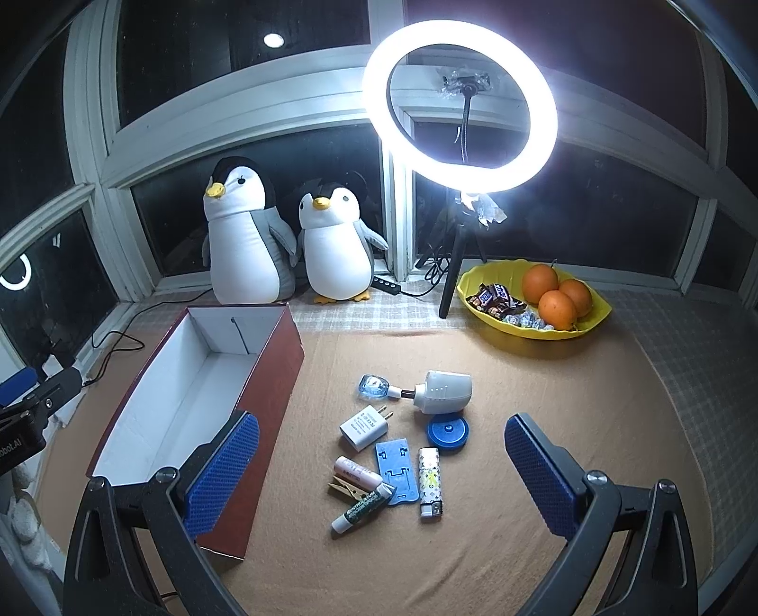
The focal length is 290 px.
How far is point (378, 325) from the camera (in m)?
0.496
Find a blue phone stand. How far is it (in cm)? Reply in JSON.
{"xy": [397, 466], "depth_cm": 30.1}
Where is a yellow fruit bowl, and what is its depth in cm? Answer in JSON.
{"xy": [536, 303], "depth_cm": 48.8}
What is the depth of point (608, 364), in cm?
38.6
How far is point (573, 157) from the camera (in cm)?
42.6
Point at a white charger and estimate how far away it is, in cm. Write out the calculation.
Position in the image: (364, 429)
Endpoints: (358, 411), (378, 439)
Size in pixels = √((378 - 358)² + (439 - 411)²) = 34 px
Physical size ≈ 4.0 cm
Distance = focal length × physical size / size in pixels = 290 × 4.0 / 34 = 34.1 cm
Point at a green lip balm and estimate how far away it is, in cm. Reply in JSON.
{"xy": [362, 510], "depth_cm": 24.9}
